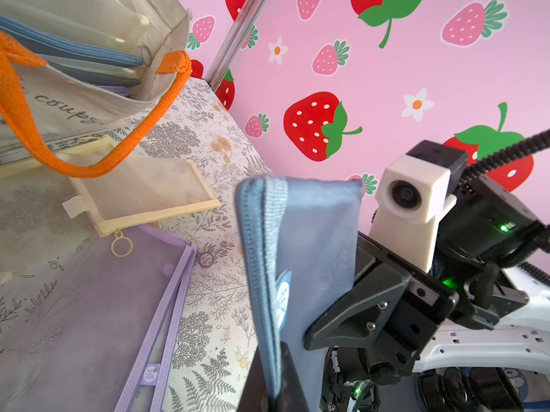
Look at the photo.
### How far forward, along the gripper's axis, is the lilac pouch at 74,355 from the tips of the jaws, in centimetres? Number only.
9.1

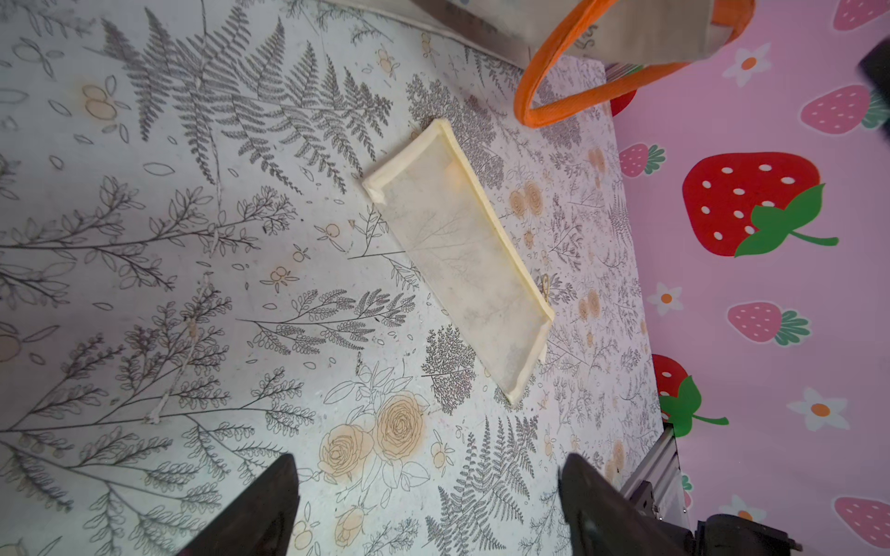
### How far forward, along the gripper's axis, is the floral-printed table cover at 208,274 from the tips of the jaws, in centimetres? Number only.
7.5

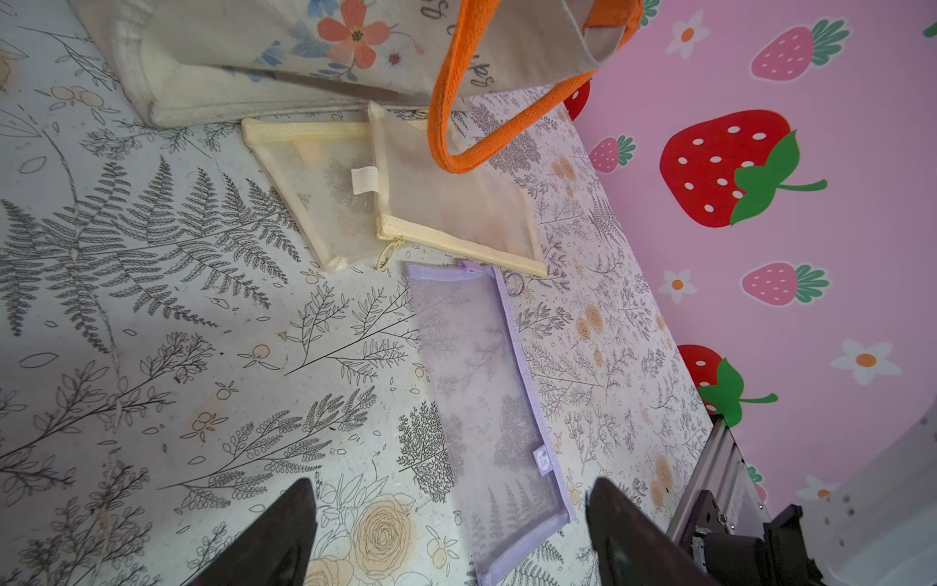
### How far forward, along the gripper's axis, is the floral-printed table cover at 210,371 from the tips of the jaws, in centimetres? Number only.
8.0

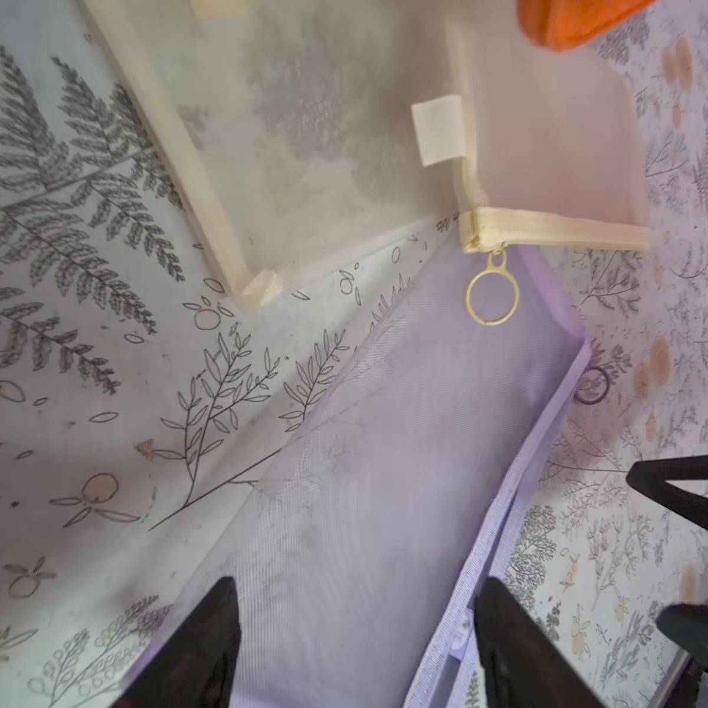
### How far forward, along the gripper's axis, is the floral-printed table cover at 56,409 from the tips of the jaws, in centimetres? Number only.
3.0

